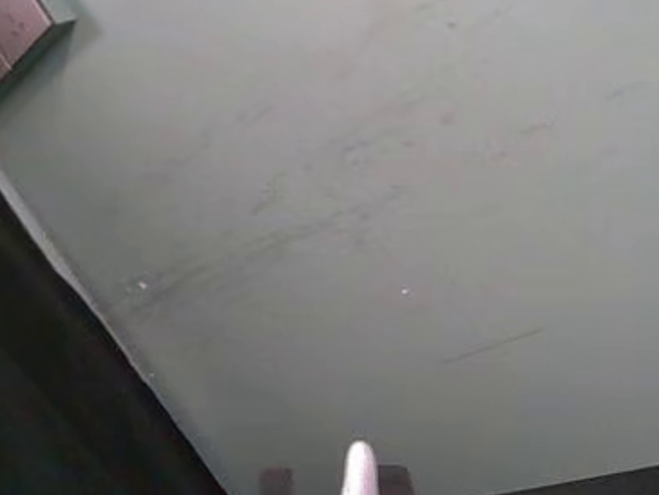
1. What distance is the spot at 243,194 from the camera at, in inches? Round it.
31 in
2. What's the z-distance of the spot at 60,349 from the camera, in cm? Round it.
92 cm
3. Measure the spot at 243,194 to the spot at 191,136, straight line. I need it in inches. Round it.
3 in
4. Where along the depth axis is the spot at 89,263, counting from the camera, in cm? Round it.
93 cm
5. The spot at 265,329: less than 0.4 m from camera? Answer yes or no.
no
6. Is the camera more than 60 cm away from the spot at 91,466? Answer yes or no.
yes
